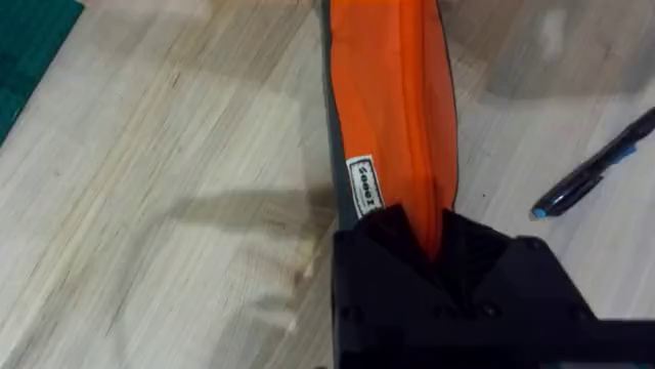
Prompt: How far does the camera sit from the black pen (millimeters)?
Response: 265

